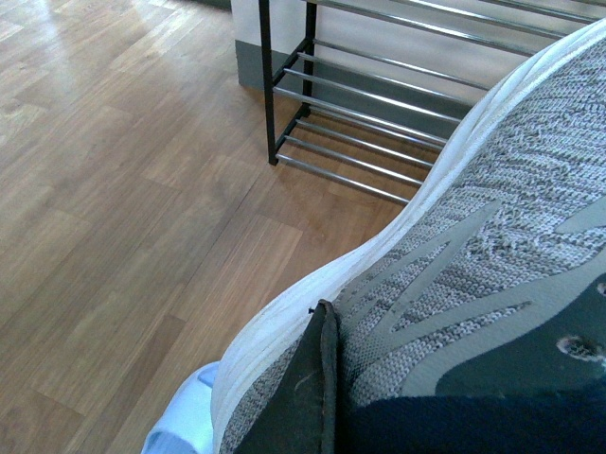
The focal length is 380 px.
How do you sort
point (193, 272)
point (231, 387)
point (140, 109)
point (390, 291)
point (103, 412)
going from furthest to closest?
point (140, 109) > point (193, 272) > point (103, 412) > point (231, 387) > point (390, 291)

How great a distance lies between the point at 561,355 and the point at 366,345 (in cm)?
3.3

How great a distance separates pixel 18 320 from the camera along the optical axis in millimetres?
578

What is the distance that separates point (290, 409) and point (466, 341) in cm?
3.2

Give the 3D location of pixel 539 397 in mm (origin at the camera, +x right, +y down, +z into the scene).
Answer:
(35, 25, 55)

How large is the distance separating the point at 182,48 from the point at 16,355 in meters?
0.829

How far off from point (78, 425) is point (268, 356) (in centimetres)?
52.9

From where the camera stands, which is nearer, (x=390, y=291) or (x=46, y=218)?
(x=390, y=291)

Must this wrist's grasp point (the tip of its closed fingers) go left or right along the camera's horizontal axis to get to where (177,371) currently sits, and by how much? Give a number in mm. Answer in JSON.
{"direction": "left", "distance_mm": 190}

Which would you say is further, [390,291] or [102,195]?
[102,195]

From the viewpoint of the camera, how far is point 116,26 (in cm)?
106.6

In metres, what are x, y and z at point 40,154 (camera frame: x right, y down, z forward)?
(-0.545, -0.159, 0.777)

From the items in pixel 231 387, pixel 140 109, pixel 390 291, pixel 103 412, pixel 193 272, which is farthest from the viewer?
pixel 140 109

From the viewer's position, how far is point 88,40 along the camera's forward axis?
1.021m

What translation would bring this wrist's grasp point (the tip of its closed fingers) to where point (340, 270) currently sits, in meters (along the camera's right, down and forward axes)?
(0.005, -0.007, 0.035)

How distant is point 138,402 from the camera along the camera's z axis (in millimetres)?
516

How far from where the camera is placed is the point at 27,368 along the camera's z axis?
538 millimetres

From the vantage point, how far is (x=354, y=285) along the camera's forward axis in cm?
10.3

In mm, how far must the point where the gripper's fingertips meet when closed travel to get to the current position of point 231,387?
44

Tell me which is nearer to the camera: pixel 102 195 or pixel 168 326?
pixel 168 326

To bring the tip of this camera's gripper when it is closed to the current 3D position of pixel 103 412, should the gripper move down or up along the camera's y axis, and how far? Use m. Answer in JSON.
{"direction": "down", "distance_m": 0.225}

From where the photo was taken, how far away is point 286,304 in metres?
0.137

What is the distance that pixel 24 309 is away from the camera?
1.930 feet

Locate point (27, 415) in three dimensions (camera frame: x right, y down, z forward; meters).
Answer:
(-0.369, 0.248, 0.503)

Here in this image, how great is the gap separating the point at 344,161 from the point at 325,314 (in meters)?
0.671

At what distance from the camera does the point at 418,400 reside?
62 mm

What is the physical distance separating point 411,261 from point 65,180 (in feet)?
2.703
